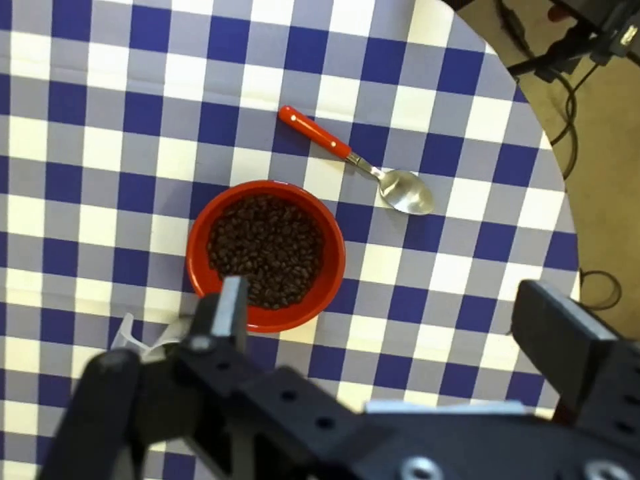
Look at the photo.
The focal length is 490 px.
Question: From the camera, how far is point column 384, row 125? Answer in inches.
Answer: 20.8 in.

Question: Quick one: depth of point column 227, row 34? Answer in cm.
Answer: 49.8 cm.

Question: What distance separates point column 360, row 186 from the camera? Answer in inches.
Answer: 21.3 in.

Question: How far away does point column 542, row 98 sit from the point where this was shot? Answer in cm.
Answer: 134.8 cm.

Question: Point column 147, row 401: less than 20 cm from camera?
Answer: Yep.

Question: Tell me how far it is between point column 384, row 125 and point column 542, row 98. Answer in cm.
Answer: 100.4 cm.

